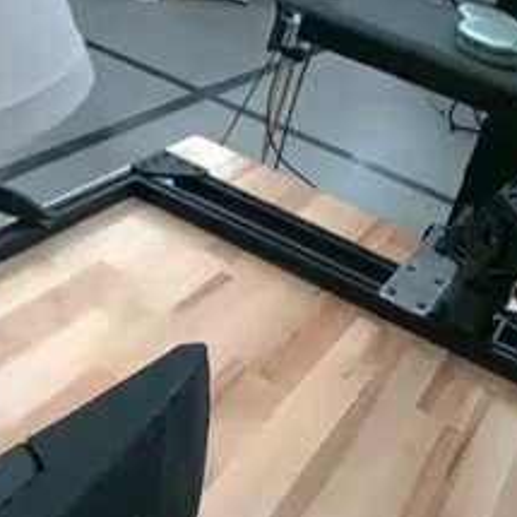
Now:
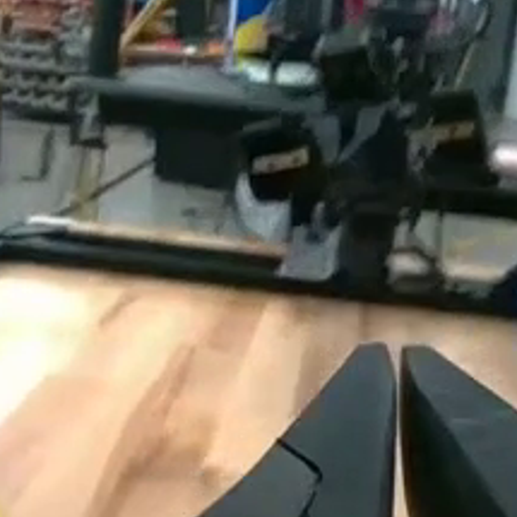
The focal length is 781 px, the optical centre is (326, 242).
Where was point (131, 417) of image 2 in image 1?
hidden
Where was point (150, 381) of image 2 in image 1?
hidden
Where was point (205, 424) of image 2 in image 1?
out of view
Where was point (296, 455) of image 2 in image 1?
on the gripper
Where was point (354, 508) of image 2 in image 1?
on the gripper
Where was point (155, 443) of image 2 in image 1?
out of view
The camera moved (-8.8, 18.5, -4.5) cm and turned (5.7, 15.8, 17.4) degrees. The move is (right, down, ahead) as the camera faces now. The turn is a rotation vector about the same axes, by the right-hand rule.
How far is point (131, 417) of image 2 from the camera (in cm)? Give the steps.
Match in image 1: hidden, so can't triangulate
Depth ≈ 41.3 cm
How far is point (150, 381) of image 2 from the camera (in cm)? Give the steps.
Match in image 1: hidden, so can't triangulate
Depth ≈ 44.9 cm
